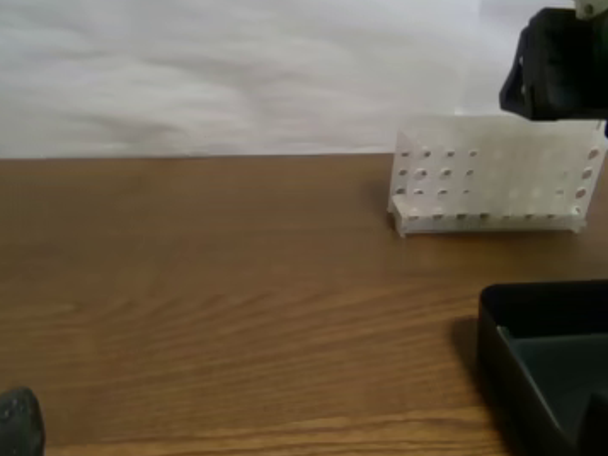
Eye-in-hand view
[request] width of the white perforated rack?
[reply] 10.4 cm
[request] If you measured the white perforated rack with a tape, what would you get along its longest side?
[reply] 18.8 cm
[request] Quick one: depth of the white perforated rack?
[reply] 48.5 cm
